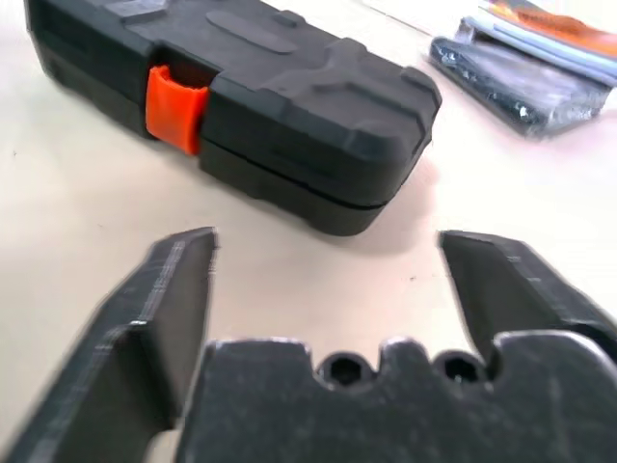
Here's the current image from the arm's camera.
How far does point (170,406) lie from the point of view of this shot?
6.9 cm
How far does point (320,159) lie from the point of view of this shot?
16.9 cm
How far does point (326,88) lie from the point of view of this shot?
18.9 cm
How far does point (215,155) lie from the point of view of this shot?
18.5 cm
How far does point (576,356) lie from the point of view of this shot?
5.2 cm
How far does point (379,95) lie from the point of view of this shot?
20.2 cm
